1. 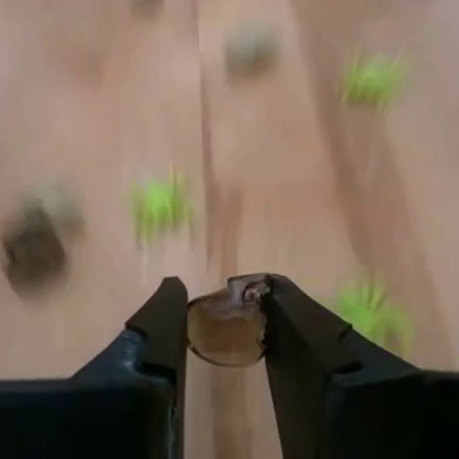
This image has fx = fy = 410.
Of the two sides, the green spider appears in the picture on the left.
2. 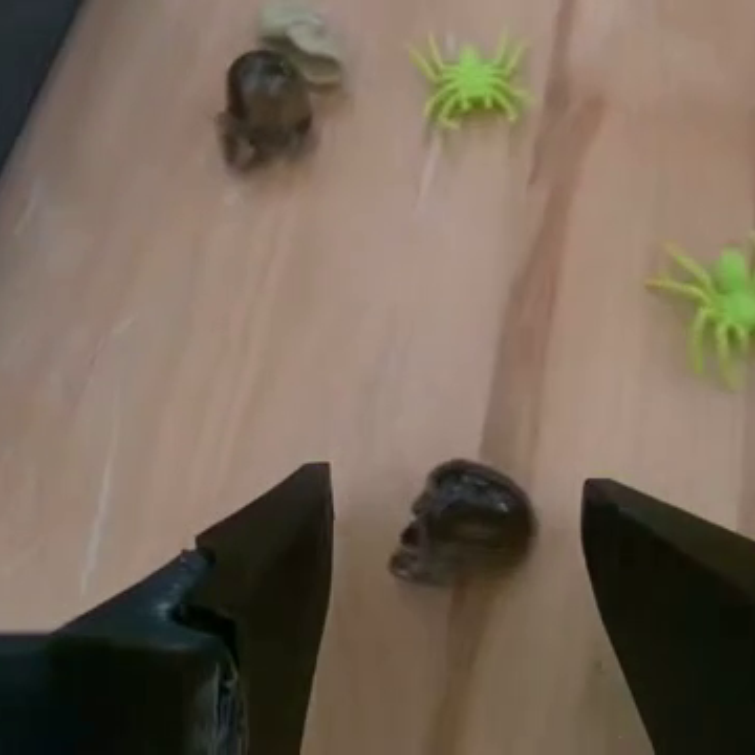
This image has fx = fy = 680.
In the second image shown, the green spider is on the right.
